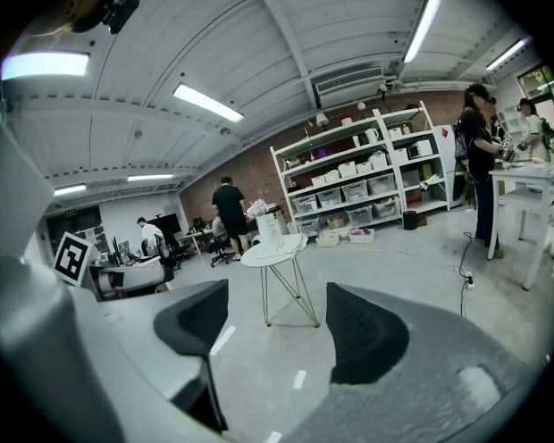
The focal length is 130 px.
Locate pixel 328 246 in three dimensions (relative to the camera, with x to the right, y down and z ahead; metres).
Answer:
(0.835, 0.403, 2.114)

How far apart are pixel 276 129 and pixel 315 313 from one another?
10.807ft

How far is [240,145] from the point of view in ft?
10.141

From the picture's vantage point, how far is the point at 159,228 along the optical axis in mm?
3742

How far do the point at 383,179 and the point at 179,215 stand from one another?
6.353 m

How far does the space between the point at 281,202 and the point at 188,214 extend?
4.028 metres

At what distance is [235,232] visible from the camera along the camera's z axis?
2.498m

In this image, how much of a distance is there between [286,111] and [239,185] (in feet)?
7.116

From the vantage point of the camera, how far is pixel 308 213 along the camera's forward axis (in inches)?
93.42

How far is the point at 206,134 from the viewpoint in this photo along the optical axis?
2162 mm

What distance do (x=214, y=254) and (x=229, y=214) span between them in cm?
216.8

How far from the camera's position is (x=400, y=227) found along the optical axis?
1741mm

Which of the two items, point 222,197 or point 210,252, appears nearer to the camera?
point 222,197

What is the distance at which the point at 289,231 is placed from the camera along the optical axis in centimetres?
287.1

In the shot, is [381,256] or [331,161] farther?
[331,161]

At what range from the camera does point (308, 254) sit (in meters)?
2.114

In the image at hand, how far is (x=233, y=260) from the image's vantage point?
2818mm

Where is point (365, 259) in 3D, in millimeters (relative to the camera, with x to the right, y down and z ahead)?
(1060, 461, 1430)

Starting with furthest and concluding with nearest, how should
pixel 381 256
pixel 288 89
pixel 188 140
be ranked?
pixel 188 140, pixel 288 89, pixel 381 256

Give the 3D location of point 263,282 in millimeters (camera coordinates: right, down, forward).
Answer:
(-180, 806, 1694)

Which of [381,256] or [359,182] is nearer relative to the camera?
[381,256]

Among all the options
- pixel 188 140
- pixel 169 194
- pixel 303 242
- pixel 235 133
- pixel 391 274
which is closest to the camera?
pixel 303 242

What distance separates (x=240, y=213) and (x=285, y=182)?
1.281 m
